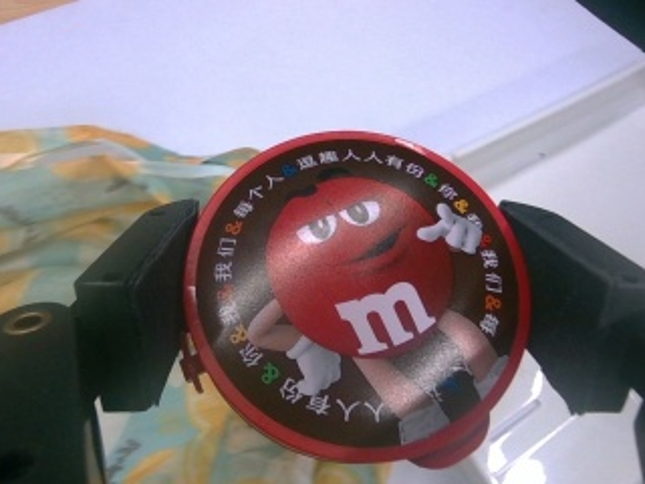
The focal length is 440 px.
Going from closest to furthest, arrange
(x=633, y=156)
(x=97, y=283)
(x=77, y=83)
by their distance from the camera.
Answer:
(x=97, y=283) < (x=77, y=83) < (x=633, y=156)

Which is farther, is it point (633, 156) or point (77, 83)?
point (633, 156)

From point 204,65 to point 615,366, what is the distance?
12.26 inches

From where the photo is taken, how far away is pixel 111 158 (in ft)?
0.68

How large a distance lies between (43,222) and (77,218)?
0.048ft

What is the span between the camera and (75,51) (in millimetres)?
305

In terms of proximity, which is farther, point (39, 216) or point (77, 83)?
point (77, 83)

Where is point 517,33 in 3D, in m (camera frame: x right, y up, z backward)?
(0.164, 0.176, -0.368)

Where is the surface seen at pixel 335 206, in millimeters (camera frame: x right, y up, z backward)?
(3, 7, -88)

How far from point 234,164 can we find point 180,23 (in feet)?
0.56

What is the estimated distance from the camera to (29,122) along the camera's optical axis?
274 millimetres

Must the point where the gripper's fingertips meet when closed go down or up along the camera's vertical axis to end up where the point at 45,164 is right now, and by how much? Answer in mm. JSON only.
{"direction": "up", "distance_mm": 37}

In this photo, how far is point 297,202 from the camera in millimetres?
88

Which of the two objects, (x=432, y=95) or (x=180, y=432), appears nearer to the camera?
(x=180, y=432)

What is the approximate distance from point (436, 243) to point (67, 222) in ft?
0.64

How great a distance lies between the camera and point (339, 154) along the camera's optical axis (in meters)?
0.09

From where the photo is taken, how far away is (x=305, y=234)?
0.09 metres

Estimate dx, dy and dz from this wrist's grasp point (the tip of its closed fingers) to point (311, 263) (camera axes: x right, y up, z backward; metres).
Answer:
(-0.010, -0.002, 0.030)

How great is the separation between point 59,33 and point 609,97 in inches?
15.51

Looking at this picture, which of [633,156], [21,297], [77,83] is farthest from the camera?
[633,156]

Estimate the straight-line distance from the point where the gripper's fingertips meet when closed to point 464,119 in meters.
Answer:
0.24

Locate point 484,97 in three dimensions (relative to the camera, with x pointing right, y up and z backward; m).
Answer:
(0.122, 0.108, -0.329)

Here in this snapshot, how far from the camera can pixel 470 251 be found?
0.09 metres

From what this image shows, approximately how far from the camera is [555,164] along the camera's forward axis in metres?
0.31

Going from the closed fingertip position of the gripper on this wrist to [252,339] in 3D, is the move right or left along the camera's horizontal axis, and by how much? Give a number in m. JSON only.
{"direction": "left", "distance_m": 0.020}

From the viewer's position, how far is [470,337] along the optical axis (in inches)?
3.10

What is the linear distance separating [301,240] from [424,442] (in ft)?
0.13
